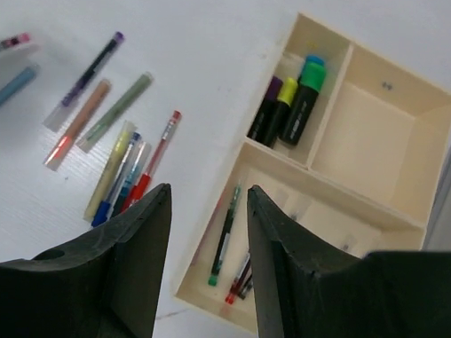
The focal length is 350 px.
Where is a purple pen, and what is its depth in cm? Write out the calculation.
Pixel: (57, 118)
Edges: (49, 128), (121, 34)
Apparent span = √((121 − 49)² + (128 − 34)²) = 118 px
True span ≈ 13.9 cm
Distance from the camera = focal length × true span / apparent span = 350 × 13.9 / 118 = 41.2 cm
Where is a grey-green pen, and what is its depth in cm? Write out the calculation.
Pixel: (141, 83)
Edges: (81, 148), (149, 73)
Apparent span = √((149 − 81)² + (148 − 73)²) = 101 px
True span ≈ 11.7 cm
Distance from the camera = focal length × true span / apparent span = 350 × 11.7 / 101 = 40.5 cm
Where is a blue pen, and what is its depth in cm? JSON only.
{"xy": [27, 74], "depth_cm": 39.0}
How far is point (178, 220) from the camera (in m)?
0.40
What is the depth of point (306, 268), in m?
0.06
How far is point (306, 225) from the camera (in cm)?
41.8
